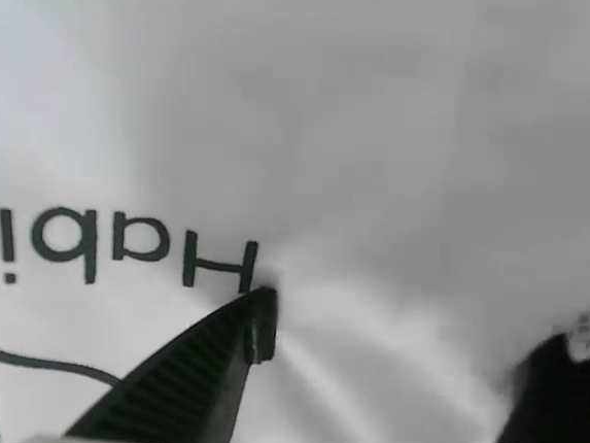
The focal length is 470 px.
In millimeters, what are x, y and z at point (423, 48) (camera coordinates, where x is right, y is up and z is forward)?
(30, 40, 110)

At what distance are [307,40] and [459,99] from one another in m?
0.04

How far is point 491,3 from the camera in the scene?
0.10m

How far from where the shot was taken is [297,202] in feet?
0.45

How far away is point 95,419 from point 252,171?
0.07 metres

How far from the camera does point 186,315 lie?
15.6 cm

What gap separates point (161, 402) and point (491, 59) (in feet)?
0.35

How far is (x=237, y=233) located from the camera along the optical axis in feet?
0.47

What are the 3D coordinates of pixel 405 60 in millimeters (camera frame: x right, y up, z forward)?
(26, 38, 112)

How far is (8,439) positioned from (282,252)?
125mm

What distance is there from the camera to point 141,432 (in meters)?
0.09

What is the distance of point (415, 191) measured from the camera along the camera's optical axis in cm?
12.4

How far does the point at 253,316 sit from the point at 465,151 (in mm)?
73

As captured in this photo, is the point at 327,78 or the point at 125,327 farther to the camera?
the point at 125,327

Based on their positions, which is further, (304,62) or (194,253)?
(194,253)

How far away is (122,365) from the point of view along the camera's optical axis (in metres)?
0.16

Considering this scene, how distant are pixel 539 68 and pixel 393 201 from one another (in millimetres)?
45

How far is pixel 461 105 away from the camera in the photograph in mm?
114

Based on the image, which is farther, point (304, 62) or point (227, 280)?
point (227, 280)

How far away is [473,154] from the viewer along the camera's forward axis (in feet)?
0.39

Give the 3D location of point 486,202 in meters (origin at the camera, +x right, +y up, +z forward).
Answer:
(0.049, 0.005, 0.122)
